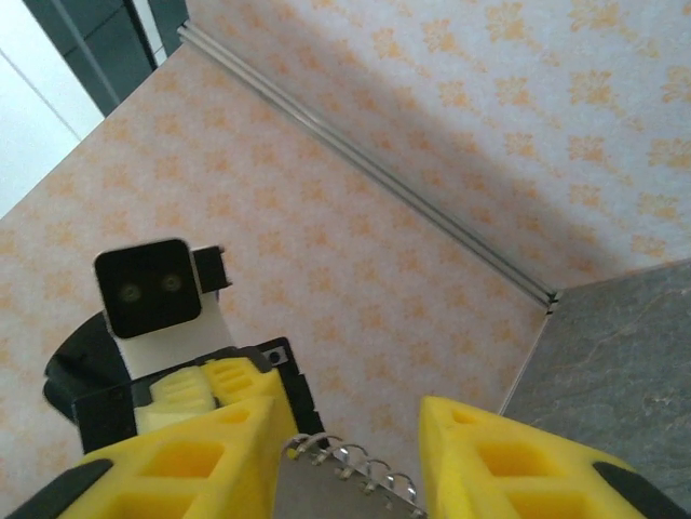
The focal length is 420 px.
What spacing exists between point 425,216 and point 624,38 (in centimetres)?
50.6

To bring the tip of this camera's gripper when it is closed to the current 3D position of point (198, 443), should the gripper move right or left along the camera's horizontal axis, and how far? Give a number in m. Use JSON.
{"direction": "left", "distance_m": 0.026}

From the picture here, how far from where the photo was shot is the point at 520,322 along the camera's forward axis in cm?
89.3

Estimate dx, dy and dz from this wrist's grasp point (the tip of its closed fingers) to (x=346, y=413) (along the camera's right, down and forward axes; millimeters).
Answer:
(-8, 259, 693)

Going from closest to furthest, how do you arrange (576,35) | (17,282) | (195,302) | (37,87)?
(195,302) < (576,35) < (17,282) < (37,87)

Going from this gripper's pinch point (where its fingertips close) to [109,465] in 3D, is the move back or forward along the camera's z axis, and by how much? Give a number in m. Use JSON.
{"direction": "back", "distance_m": 0.031}

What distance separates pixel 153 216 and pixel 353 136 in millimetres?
421

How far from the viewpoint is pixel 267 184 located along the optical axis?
85.1 cm

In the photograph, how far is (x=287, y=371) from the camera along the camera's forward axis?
216 mm

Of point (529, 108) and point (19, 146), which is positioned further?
point (19, 146)

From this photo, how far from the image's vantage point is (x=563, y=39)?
45.8cm

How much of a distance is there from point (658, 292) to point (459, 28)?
461 mm

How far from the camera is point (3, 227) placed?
0.742 meters

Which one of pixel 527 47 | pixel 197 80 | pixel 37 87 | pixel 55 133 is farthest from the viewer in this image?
pixel 55 133

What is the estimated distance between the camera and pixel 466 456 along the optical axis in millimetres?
65

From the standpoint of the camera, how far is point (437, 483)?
7.7 cm

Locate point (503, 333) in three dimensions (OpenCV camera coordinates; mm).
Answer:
(322, 162, 881)

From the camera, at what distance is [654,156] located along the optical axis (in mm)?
506

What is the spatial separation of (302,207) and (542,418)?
561 millimetres

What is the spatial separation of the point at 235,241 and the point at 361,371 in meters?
0.347

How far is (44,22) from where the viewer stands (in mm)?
2068

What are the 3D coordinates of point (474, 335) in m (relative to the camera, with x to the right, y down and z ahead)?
(0.257, 0.164, 0.868)

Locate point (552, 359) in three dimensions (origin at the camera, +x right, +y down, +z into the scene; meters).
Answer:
(0.348, 0.178, 0.722)

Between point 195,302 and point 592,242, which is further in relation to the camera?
point 592,242

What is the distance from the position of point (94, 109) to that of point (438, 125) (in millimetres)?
2475

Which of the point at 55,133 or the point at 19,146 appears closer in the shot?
the point at 19,146

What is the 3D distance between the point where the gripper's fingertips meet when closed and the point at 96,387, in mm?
232
